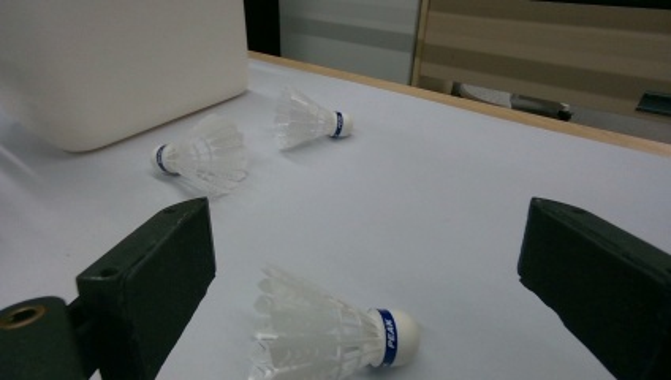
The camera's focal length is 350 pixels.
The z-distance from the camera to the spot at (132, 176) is 30 centimetres.
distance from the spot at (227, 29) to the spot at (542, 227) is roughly 41 centimetres
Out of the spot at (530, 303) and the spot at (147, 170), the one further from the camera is the spot at (147, 170).
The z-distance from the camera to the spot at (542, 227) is 9 centimetres.
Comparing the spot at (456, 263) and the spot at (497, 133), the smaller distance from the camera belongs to the spot at (456, 263).
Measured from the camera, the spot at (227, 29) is 40 centimetres away.
